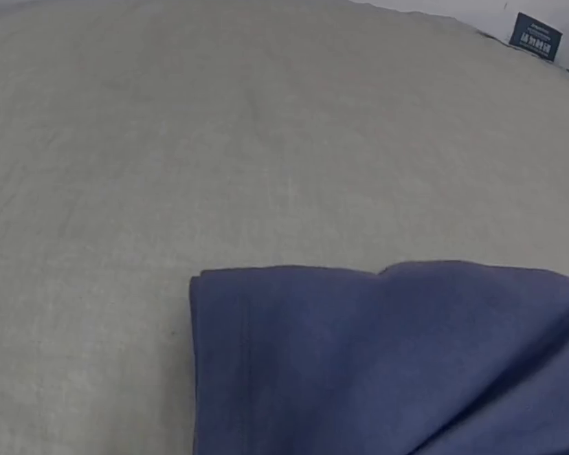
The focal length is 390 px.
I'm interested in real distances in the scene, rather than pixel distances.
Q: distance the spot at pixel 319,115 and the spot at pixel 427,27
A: 0.664 m
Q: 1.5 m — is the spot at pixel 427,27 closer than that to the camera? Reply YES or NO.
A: YES
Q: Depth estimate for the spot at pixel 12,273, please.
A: 0.159 m
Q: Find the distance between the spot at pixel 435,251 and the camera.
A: 0.211 m
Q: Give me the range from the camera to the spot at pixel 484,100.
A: 0.431 m
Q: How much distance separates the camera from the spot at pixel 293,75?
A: 0.363 m
